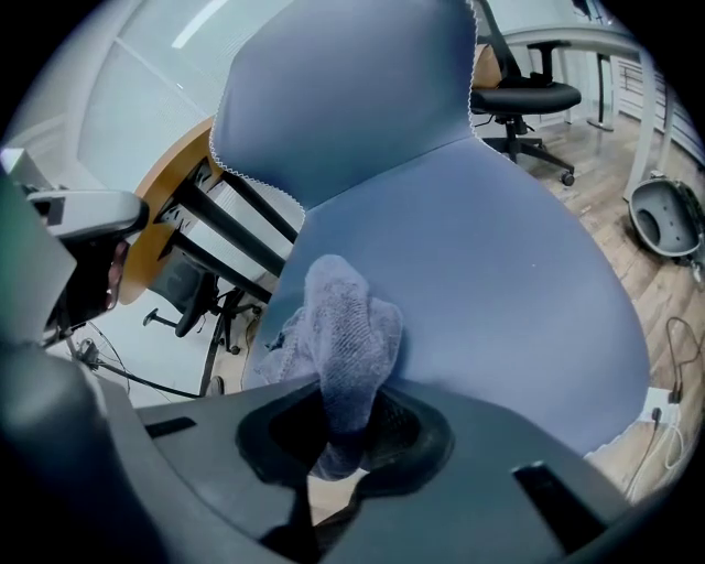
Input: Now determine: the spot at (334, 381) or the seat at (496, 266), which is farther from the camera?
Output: the seat at (496, 266)
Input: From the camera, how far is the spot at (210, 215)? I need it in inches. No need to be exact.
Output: 16 in
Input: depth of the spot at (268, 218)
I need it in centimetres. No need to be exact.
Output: 80 cm
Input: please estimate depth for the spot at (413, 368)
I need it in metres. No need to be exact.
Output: 0.10 m
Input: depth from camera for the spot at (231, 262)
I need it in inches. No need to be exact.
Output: 53 in
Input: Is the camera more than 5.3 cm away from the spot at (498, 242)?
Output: yep
